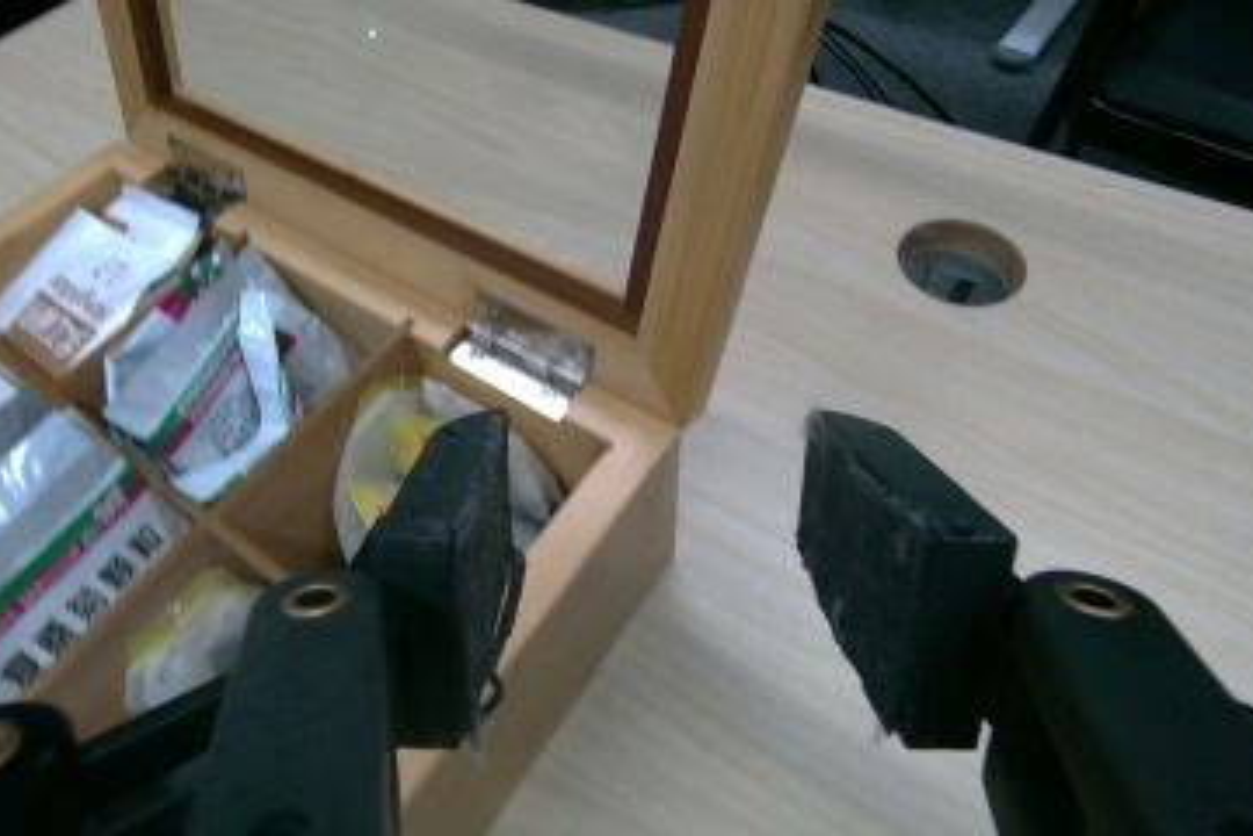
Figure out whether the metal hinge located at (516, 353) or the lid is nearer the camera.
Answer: the metal hinge
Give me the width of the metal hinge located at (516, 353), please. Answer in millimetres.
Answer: approx. 20 mm
